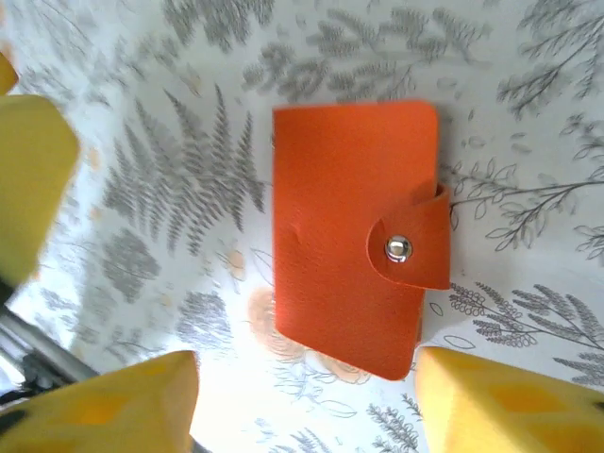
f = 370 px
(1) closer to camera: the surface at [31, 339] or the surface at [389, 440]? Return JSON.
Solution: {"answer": "surface at [389, 440]"}
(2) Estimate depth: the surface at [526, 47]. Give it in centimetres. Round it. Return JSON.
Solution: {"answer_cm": 12}
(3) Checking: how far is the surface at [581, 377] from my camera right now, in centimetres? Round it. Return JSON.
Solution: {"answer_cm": 12}
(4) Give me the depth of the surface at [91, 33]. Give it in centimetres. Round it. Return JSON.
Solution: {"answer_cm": 25}
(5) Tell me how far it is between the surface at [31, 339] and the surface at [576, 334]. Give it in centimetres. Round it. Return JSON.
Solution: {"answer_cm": 51}
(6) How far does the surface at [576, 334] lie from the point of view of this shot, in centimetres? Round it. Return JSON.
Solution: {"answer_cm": 12}
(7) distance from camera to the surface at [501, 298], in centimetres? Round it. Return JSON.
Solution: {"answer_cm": 13}
